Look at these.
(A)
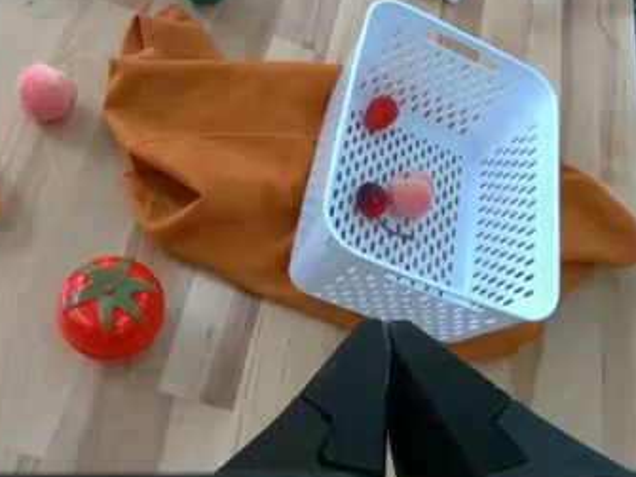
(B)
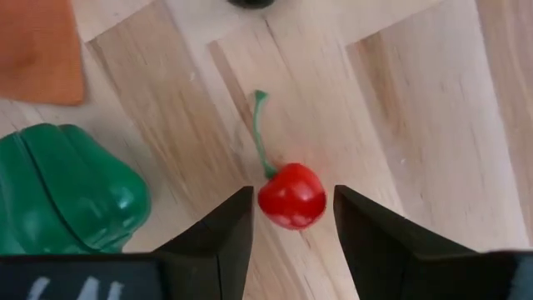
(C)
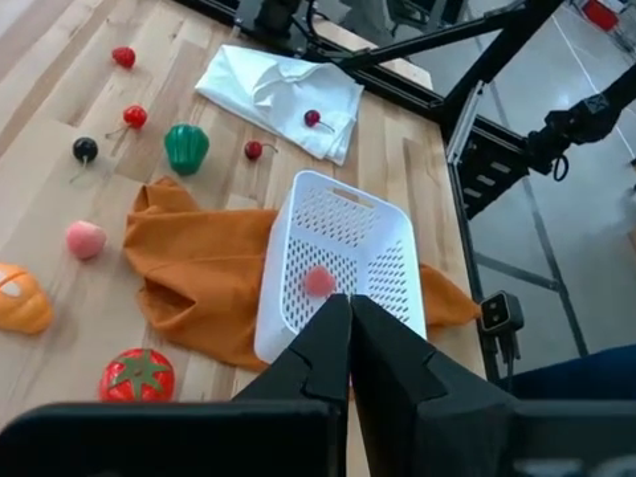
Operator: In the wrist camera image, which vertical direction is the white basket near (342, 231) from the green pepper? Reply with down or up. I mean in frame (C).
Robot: Down
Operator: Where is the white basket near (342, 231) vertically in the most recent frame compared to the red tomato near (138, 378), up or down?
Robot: Up
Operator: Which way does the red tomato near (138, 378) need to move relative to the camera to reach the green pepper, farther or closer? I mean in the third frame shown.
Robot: Farther
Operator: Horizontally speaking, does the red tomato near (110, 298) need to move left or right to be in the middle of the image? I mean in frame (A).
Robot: Right
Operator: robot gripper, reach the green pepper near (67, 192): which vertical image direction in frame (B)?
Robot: Up
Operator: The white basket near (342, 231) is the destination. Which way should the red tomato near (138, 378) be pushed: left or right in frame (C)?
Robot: Right
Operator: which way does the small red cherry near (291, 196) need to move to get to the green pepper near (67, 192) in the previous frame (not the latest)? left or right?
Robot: Left
